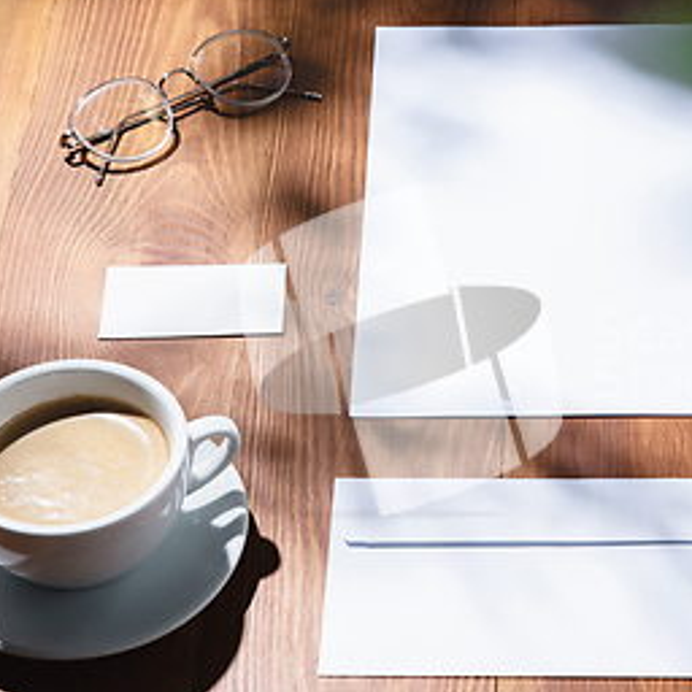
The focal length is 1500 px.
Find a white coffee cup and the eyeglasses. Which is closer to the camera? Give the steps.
White coffee cup: pixel (112, 528), depth ~ 60.6 cm
Eyeglasses: pixel (155, 112), depth ~ 80.8 cm
Compare the depths: 60.6 < 80.8
Closer to the camera: white coffee cup
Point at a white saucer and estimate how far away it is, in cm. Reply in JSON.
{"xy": [82, 609], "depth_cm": 64.9}
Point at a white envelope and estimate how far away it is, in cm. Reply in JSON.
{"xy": [574, 577], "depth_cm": 67.5}
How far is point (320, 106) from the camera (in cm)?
81.2
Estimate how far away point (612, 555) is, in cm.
68.0
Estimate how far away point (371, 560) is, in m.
0.68
